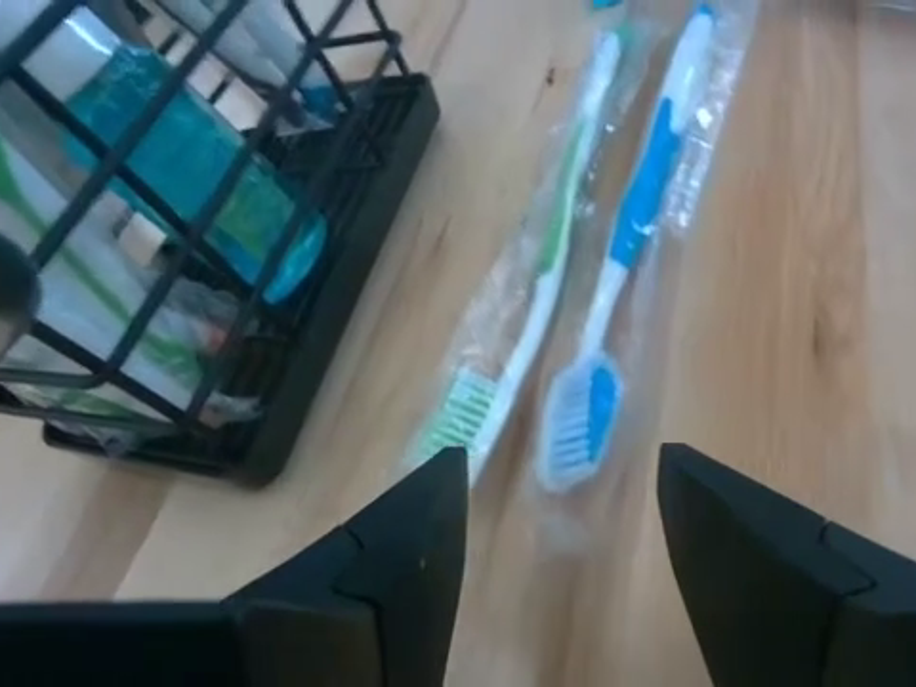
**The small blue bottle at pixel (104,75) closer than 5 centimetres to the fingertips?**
no

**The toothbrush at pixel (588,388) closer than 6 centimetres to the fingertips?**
yes

